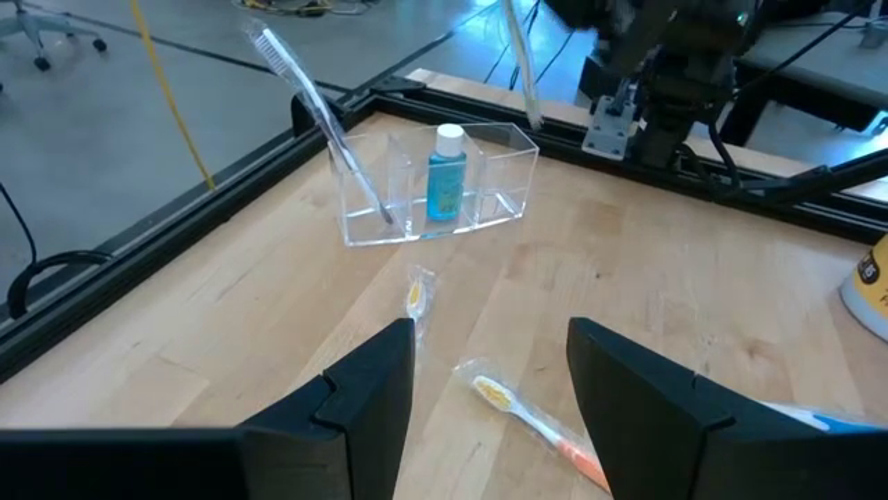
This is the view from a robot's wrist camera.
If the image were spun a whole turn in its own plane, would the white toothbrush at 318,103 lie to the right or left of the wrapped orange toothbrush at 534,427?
Left
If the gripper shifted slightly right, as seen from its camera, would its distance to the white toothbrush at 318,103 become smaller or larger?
Larger
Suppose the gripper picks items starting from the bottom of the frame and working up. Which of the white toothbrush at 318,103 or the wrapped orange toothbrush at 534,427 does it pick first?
The wrapped orange toothbrush
